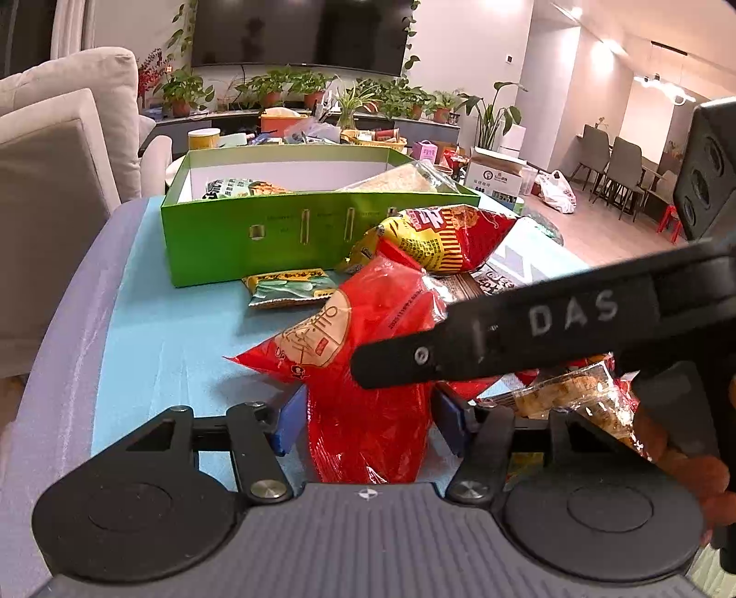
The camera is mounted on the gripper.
Depth ordering question: the surface at 392,265 in front of the surface at 176,246 relative to the camera? Answer yes or no.
Yes.
Tell me the distance between the surface at 433,17 and the surface at 275,261. Use centimeters.
I'd say 304.3 cm.
What is the direct line distance between the surface at 176,246 and the surface at 392,265? Use centimeters.
~16.9 cm
Estimate how far from the lens the surface at 433,17 is. Use centimeters.
About 206.3 cm.
Can you measure the surface at 249,440 to the surface at 389,351? Use centimeters.
Around 5.3 cm, point to point.
